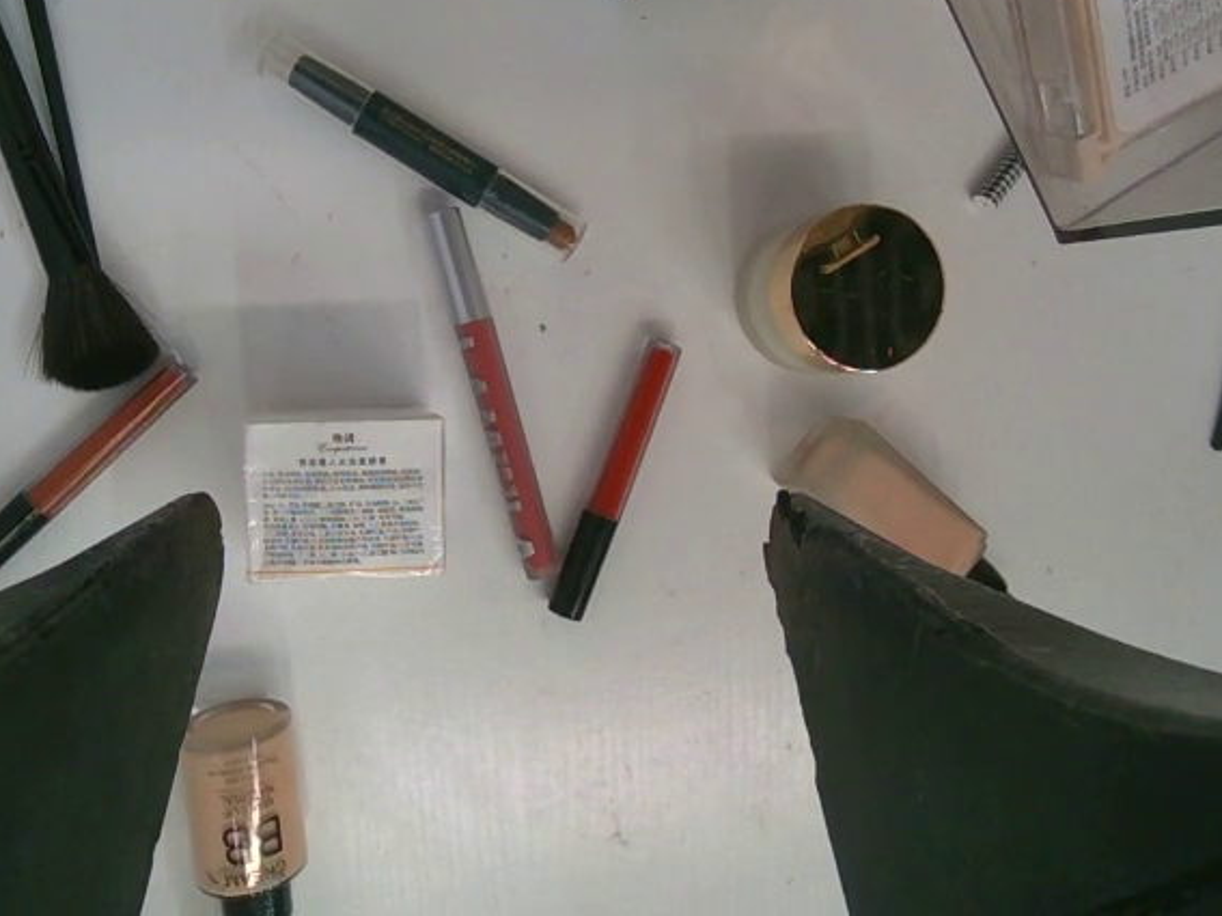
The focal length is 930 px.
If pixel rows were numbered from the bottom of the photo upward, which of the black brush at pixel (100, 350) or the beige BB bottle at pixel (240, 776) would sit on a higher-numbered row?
the black brush
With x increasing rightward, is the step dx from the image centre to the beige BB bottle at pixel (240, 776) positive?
no
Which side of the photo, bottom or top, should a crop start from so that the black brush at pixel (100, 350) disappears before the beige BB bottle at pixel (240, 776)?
top
